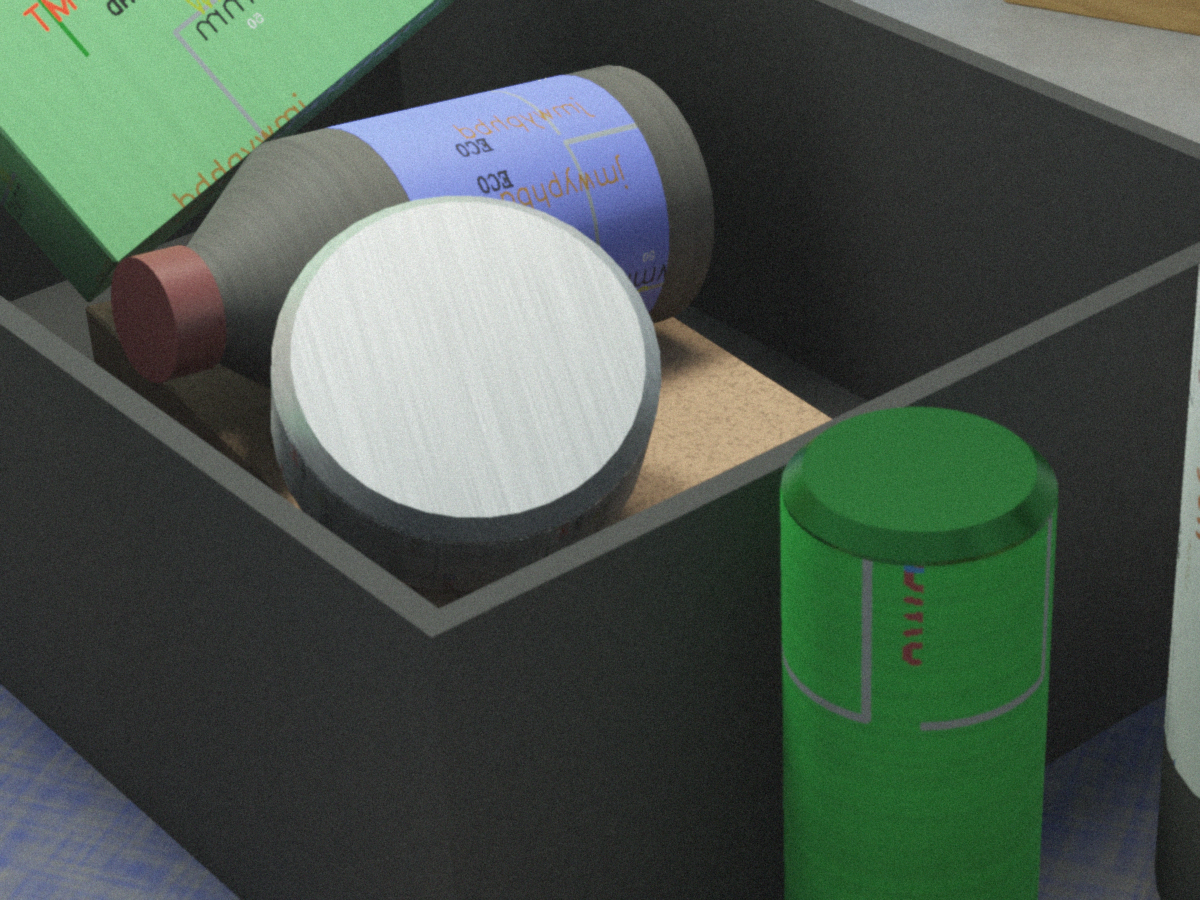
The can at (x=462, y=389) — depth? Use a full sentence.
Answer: The can at (x=462, y=389) appears at a camera distance of 62.5 cm.
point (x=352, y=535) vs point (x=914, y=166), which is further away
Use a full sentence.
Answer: Of point (x=352, y=535) and point (x=914, y=166), the one farther from the camera is point (x=914, y=166).
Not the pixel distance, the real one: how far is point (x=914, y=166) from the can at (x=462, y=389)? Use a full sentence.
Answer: distance from point (x=914, y=166) to the can at (x=462, y=389) is roughly 20.1 cm
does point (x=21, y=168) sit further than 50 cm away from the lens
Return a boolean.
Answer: True
